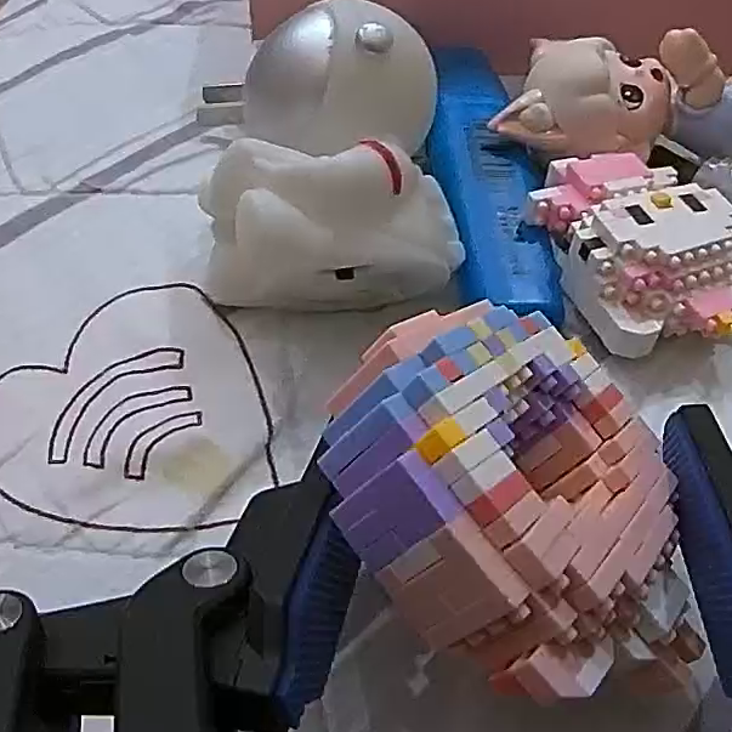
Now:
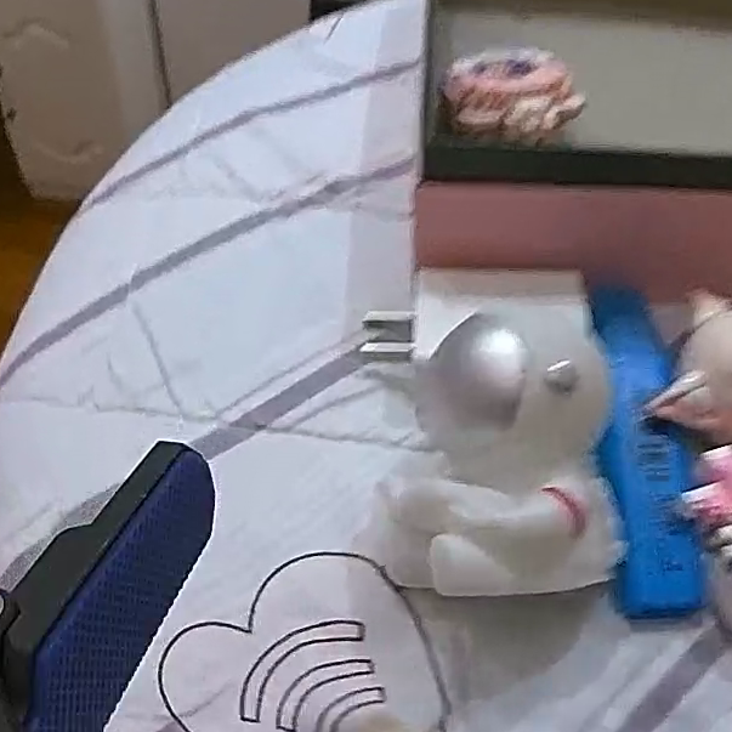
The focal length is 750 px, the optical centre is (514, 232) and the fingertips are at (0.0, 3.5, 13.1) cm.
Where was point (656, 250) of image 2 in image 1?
[498, 15]
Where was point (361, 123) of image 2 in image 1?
out of view
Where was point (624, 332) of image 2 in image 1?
[464, 80]
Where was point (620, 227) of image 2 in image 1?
out of view
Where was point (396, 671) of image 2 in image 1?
[216, 396]
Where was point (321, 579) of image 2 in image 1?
[143, 313]
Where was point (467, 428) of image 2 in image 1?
[283, 115]
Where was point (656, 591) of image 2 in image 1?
[502, 291]
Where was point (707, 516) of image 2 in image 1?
[555, 215]
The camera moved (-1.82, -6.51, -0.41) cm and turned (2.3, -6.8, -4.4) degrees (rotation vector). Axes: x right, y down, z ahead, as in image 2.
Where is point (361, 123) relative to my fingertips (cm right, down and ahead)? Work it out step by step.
Match in image 1: out of view, so can't triangulate
Depth ≈ 30.8 cm
Right of the camera ≈ -6.4 cm
Down from the camera ≈ -4.6 cm
Offset = (right, down, depth) - fingertips = (-6.4, -4.6, 30.8) - (0.0, 3.5, 13.1) = (-6.4, -8.1, 17.7) cm
Between the fingers? no
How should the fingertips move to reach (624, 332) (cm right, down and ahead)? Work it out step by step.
Match in image 1: (464, 80)
Lens distortion: small
Corrected for the turn = (464, 80) rotated by (-2.3, 6.8, 4.4) degrees = (564, 111)
Shift in y = 111 - 332 = -221 px
Pixels from centre = 111 - 232 = -121 px
Depth = (focal length * move down - pixels from centre * move ahead) / shift = (750 * (-6.51) - (-121) * (-0.41)) / (-221) = (-4882.5 - 49.61) / (-221) = -4932.11 / (-221) = 22.3 cm
Right of the camera = (x - centre x) * depth / focal length = (624 - 514) * 22.3 / 750 = 3.3 cm
Down from the camera = (y - centre y) * depth / focal length = (332 - 232) * 22.3 / 750 = 3.0 cm
Offset = (right, down, depth) - fingertips = (3.3, 3.0, 22.3) - (0.0, 3.5, 13.1) = (3.3, -0.5, 9.2) cm
Between the fingers? no
